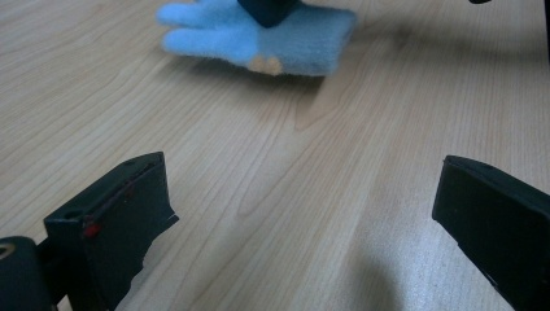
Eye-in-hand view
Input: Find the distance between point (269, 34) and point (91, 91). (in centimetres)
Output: 11.9
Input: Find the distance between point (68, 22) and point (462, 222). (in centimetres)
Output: 30.5
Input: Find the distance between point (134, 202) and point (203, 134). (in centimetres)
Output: 8.7
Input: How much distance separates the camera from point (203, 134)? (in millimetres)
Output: 157
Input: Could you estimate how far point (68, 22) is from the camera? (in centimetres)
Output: 23.5
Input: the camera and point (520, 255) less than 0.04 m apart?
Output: No
